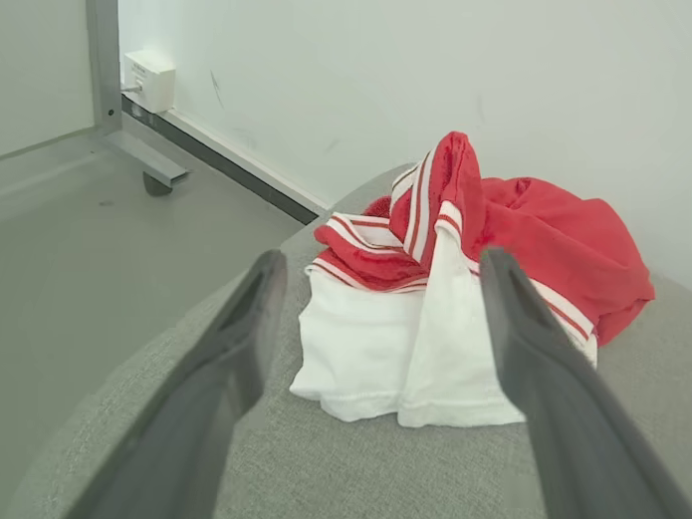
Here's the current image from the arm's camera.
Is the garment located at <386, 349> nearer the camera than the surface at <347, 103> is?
yes
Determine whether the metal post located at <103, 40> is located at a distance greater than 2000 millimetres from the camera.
no
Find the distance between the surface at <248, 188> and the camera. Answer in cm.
100.6 centimetres from the camera.
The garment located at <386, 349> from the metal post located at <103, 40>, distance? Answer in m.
Approximately 0.740 metres.
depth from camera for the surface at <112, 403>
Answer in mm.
Roughly 297 millimetres.
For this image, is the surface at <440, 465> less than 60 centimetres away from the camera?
yes
